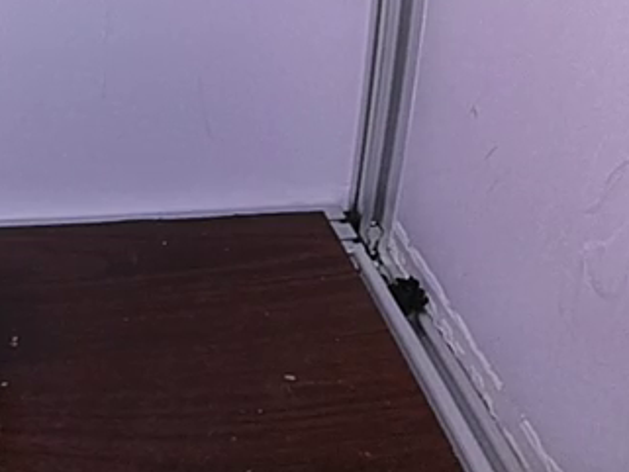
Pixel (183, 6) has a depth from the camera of 44 cm.
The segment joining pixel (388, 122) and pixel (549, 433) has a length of 26 cm.
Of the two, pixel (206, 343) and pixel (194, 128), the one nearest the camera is pixel (206, 343).
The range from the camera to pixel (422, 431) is 33 cm.
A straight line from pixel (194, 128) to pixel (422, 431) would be 28 cm long.
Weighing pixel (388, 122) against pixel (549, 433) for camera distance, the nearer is pixel (549, 433).
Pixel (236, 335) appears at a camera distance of 38 cm.
